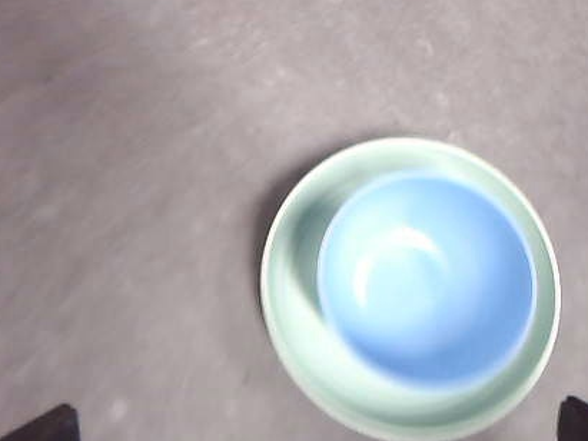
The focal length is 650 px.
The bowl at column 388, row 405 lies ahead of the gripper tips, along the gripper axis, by 0.251 meters.
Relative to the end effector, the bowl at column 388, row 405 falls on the right.
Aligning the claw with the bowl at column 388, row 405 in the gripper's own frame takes 0.042 meters to the right and 0.160 meters down.
